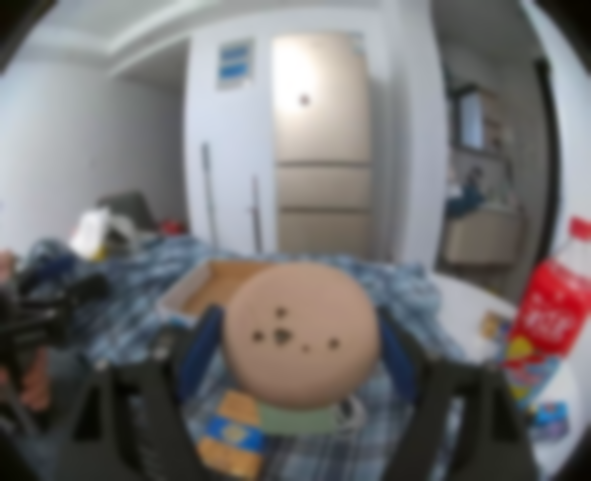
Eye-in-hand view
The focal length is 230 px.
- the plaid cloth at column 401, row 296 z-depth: 12.4in
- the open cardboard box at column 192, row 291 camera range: 14.8in
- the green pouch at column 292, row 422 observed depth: 6.2in
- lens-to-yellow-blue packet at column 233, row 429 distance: 5.6in
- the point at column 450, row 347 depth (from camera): 9.1in
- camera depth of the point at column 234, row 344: 3.5in
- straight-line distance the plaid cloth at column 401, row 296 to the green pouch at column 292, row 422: 9.5in
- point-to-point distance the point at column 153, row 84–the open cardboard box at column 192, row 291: 142.6in
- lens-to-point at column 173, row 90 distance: 103.8in
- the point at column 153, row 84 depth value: 87.0in
